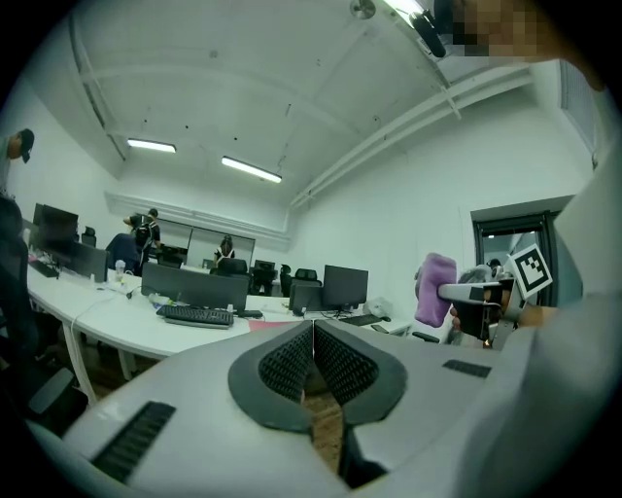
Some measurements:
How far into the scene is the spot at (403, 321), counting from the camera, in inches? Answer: 49.2 in
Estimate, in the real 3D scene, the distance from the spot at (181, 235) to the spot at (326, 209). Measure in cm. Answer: 379.4 cm
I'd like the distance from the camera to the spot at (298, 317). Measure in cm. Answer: 114.2 cm
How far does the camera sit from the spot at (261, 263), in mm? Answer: 3239 mm
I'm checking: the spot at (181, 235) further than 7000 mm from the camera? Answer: no
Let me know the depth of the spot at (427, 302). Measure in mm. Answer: 210 mm
